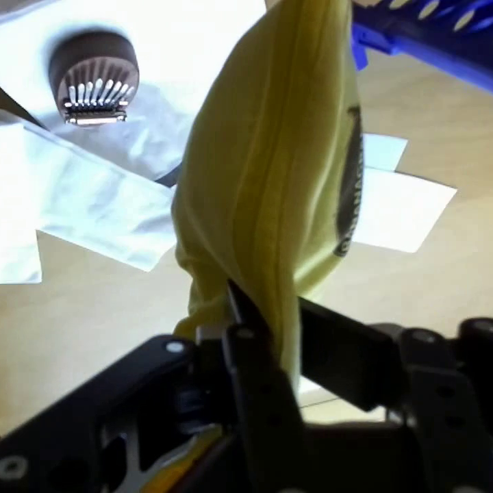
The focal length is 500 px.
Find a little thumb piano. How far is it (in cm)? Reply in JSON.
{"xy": [95, 79], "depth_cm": 28.6}
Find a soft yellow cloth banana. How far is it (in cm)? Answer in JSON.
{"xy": [274, 170], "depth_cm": 13.5}
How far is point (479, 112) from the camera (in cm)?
42.4
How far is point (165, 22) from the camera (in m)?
0.288
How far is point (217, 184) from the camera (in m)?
0.149
